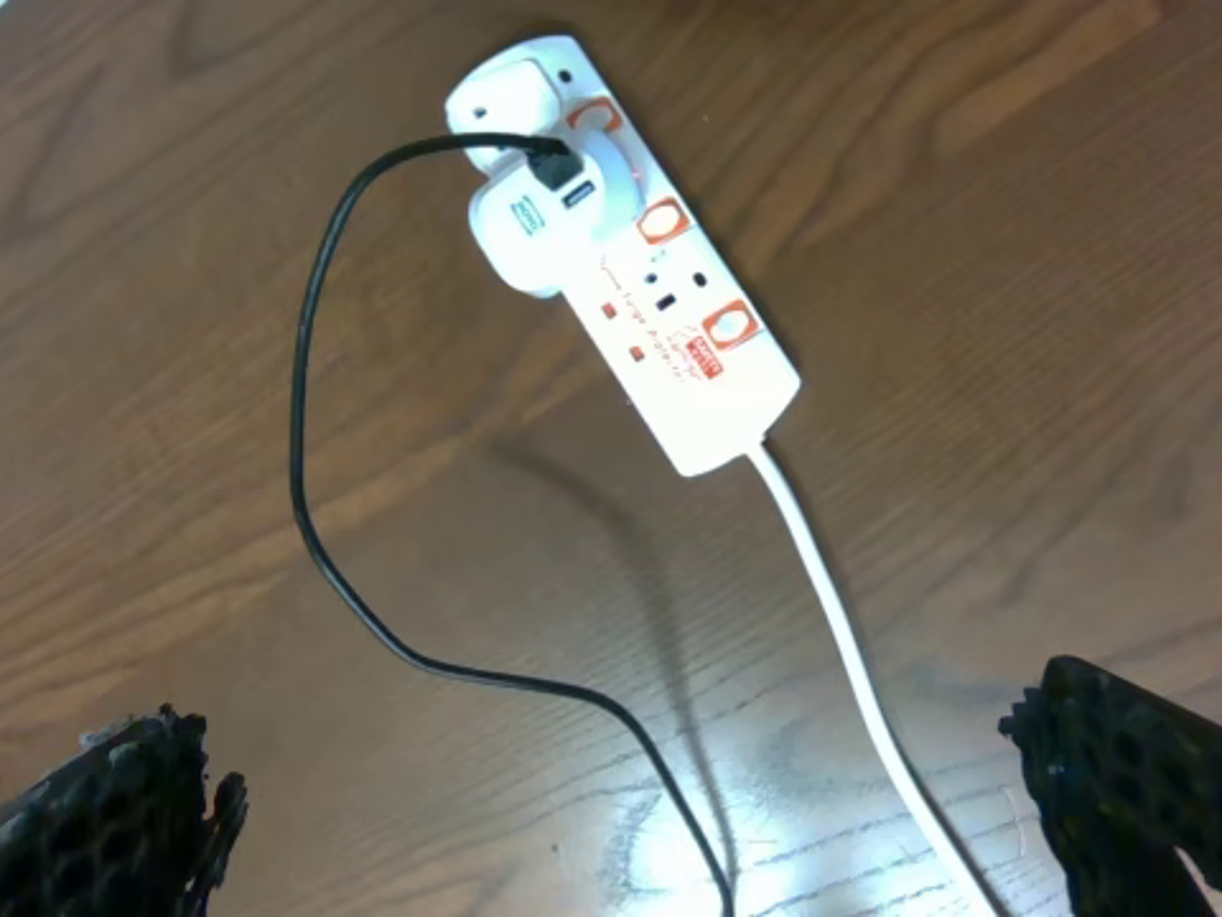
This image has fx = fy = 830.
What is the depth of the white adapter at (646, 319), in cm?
36.3
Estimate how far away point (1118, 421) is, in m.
0.344
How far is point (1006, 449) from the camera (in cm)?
35.3
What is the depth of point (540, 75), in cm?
35.6
